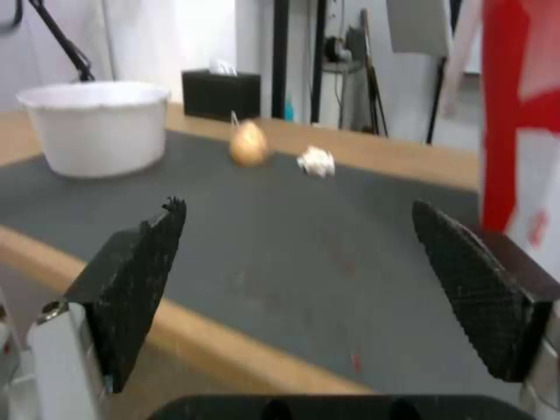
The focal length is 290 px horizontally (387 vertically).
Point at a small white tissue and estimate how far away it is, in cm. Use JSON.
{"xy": [318, 162], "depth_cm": 52.7}
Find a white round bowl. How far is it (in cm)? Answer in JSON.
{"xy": [100, 129], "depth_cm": 43.7}
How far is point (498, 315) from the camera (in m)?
0.08
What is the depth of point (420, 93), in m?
2.75
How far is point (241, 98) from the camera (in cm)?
79.2
